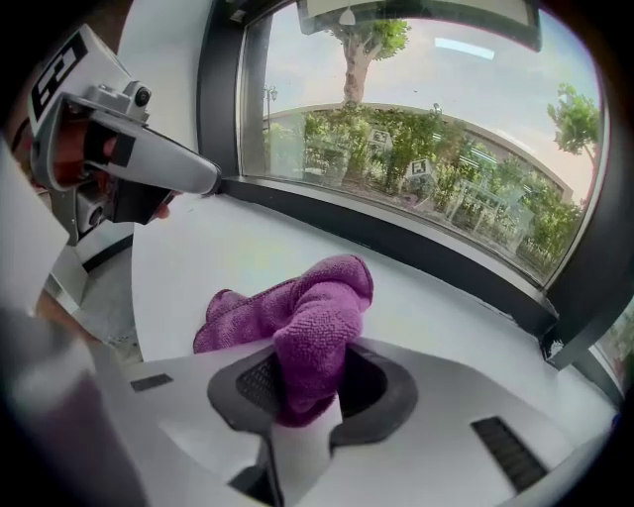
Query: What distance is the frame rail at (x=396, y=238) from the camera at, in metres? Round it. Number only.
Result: 0.19
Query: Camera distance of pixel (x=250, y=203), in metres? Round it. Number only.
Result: 0.36
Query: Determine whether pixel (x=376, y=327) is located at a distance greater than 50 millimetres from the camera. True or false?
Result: True.
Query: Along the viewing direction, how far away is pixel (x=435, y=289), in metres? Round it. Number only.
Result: 0.17
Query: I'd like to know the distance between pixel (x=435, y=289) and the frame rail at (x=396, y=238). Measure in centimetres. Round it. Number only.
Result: 9
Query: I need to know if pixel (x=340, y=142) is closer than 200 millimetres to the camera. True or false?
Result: False.
